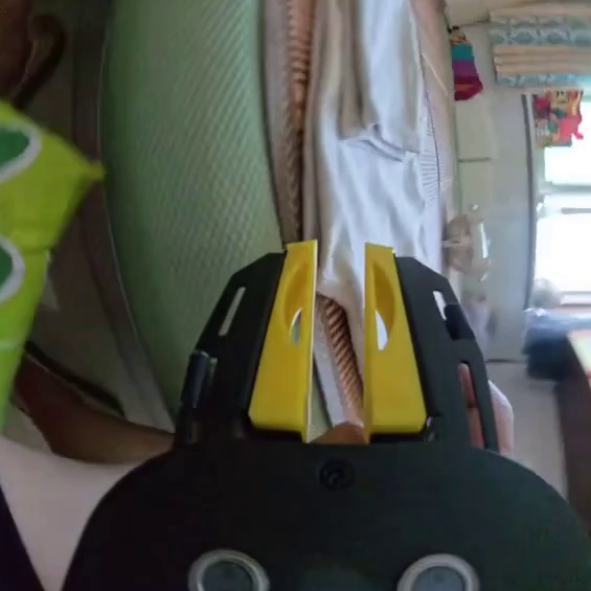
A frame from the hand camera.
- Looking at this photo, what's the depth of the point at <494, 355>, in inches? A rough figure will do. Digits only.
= 94
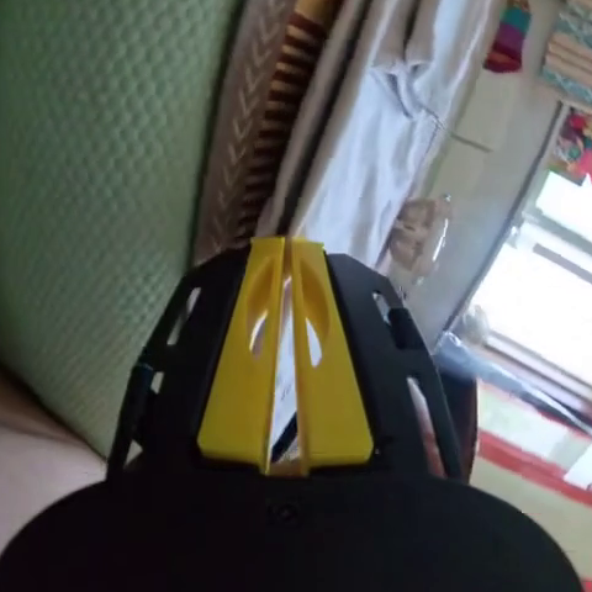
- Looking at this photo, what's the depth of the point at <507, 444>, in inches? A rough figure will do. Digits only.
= 67
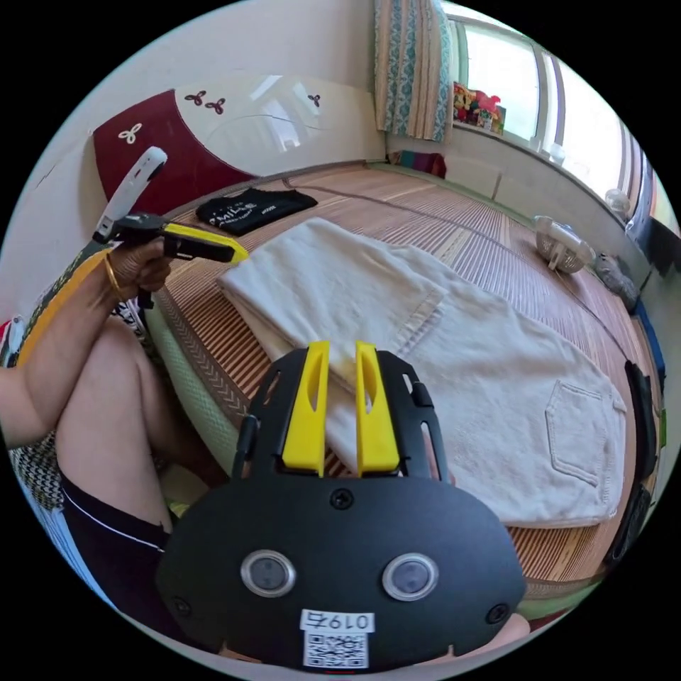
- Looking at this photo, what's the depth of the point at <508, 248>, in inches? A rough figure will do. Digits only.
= 23
